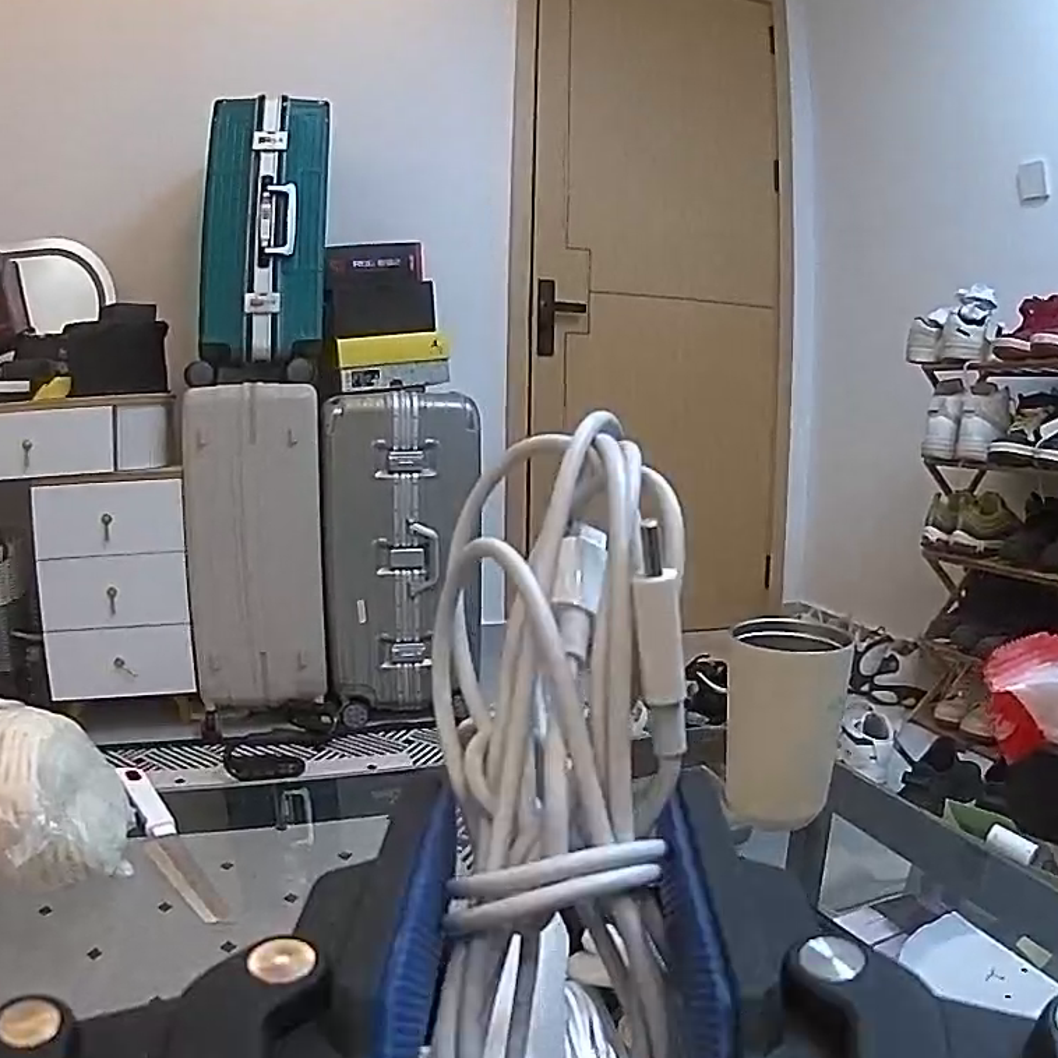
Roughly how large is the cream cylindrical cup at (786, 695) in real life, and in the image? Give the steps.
Physical size ~ 13.9 cm
Edge pixels: (776, 829), (792, 619)
Size in the image = sqrt((792 - 776)**2 + (829 - 619)**2) = 211 px
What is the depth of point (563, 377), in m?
2.35
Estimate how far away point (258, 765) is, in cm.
157.7
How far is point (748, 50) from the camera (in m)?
2.32
